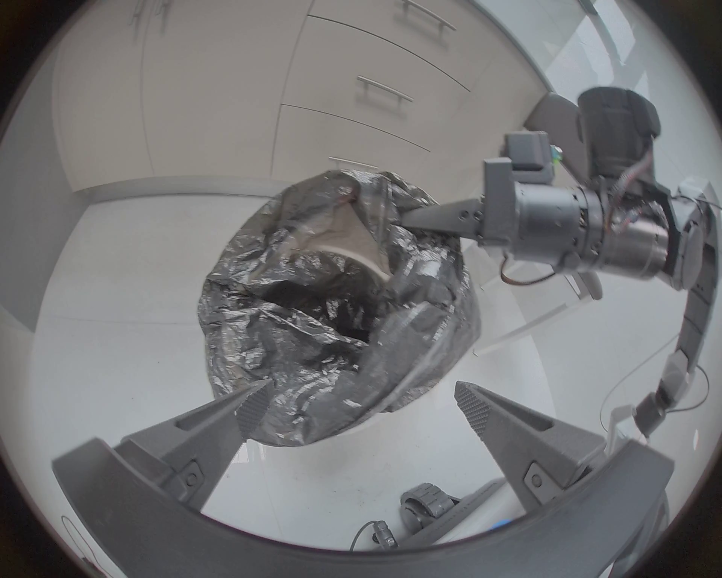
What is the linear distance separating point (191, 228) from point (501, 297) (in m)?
1.332

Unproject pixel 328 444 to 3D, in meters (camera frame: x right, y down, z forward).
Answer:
(-0.068, 0.324, 0.337)

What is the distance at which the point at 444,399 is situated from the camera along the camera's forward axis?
1.595ft

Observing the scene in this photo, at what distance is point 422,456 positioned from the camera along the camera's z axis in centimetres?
38.1

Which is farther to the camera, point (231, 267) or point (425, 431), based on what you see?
point (425, 431)

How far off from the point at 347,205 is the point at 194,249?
0.519 meters

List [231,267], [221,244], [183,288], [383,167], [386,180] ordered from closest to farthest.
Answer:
[386,180] < [231,267] < [183,288] < [221,244] < [383,167]

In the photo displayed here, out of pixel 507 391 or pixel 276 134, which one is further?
pixel 507 391

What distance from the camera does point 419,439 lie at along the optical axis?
0.403 meters

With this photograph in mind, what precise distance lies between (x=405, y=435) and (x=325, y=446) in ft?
0.646

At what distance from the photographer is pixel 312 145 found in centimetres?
44.7

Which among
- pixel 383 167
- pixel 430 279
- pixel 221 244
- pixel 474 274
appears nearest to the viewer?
pixel 430 279

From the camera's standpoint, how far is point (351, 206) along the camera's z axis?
0.551 feet

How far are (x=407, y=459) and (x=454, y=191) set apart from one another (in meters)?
0.899

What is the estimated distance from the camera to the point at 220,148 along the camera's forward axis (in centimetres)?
37.4

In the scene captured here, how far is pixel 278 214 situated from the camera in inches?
7.40

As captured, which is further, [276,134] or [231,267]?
[276,134]

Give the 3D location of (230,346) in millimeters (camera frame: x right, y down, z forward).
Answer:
(-128, 57, 164)

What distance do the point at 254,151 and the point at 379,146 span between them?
1.153 feet

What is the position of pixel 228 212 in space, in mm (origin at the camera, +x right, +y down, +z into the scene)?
(-424, -246, 526)

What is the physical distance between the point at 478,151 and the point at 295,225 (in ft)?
2.334

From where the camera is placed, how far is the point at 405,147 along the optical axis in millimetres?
498

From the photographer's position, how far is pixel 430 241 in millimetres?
147
